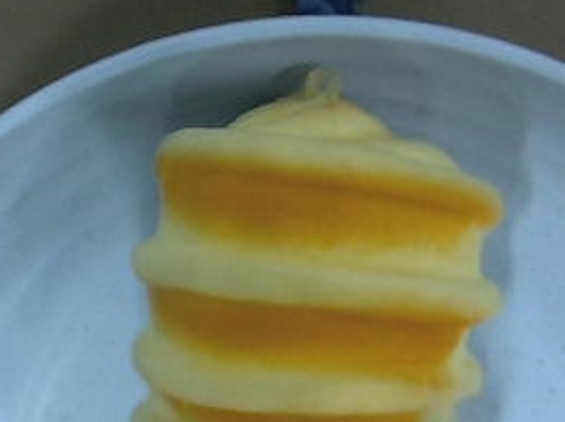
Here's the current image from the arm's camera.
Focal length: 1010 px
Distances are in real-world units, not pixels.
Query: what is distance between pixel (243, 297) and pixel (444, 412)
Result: 4.4 cm.
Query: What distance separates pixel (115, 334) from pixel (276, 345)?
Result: 5.9 cm.
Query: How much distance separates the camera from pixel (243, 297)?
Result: 17.1 cm.
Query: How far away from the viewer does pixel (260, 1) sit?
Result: 20.8 cm.
